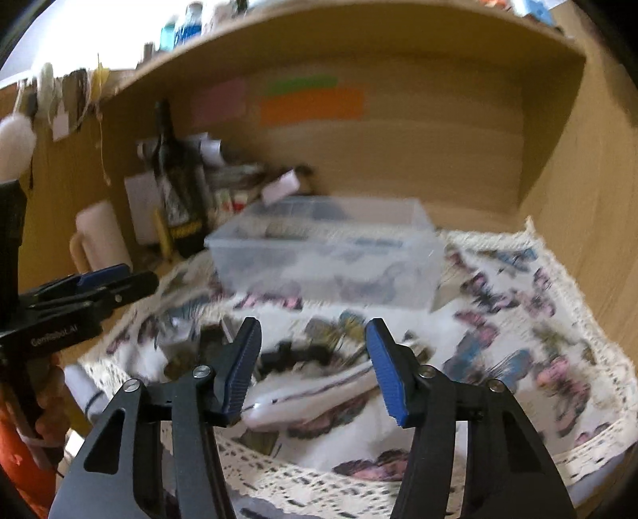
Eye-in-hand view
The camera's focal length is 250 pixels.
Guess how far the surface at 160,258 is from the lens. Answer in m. 0.424
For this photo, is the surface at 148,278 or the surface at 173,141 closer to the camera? surface at 148,278
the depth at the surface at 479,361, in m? 0.175
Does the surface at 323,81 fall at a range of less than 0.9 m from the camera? Yep
